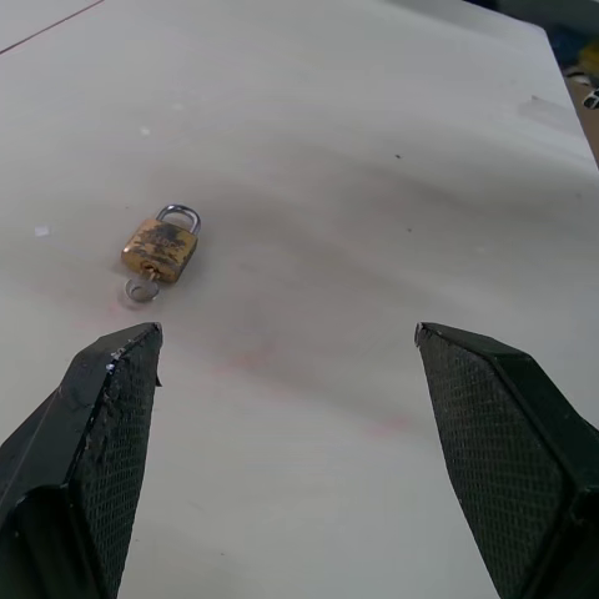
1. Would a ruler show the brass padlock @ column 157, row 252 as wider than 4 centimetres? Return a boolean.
false
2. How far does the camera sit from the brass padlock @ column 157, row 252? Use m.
The brass padlock @ column 157, row 252 sits about 0.187 metres away.
